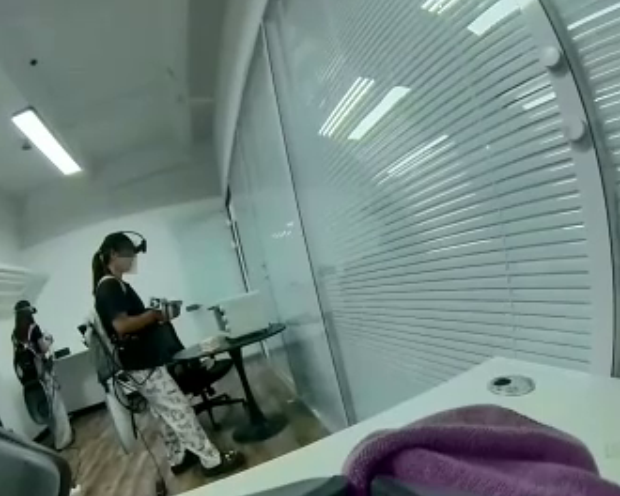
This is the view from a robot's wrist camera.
Relative to the camera, pixel (x=211, y=201) sits at a depth of 4.49m.
The distance from the camera to the person at (x=139, y=346) comes out to 1.58m.
Seen from the camera, pixel (x=282, y=470) lies at a depth of 0.25m.
The photo places pixel (x=498, y=374) at a depth of 0.34m.
